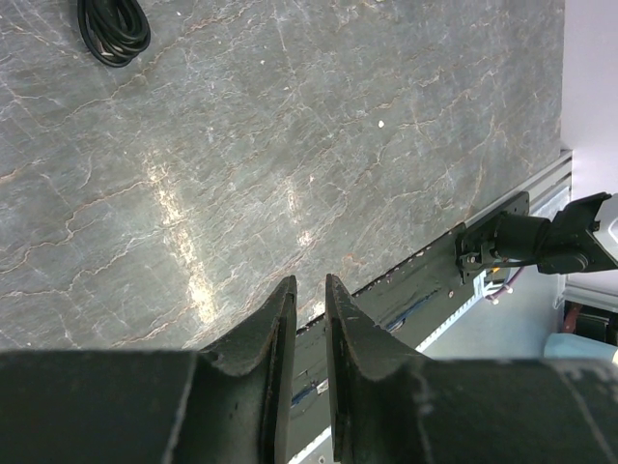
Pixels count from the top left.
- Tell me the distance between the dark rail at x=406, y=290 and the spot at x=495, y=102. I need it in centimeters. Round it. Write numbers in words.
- twenty-eight centimetres
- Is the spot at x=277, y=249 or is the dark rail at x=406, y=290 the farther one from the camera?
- the dark rail at x=406, y=290
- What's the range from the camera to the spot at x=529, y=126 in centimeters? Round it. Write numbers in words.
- fifty-seven centimetres
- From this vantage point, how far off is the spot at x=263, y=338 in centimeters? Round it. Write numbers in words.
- nine centimetres
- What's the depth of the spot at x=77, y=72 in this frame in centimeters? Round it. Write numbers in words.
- twenty centimetres
